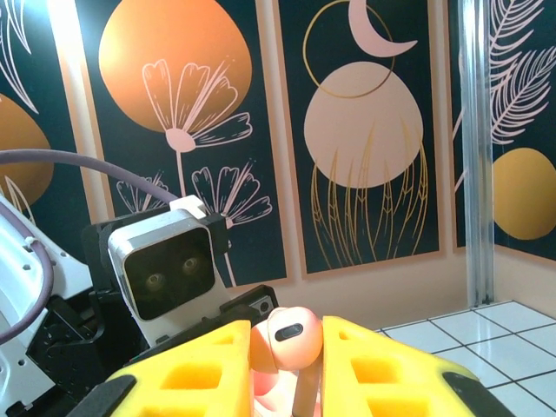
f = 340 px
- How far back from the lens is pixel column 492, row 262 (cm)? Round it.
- 76 cm
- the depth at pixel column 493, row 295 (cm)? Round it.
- 77 cm
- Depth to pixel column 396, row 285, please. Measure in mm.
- 753 mm
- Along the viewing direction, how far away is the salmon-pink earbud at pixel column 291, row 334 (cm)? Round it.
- 9 cm
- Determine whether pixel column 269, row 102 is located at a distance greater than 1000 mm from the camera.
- no
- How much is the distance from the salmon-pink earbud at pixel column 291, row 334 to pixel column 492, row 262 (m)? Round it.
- 0.83 m
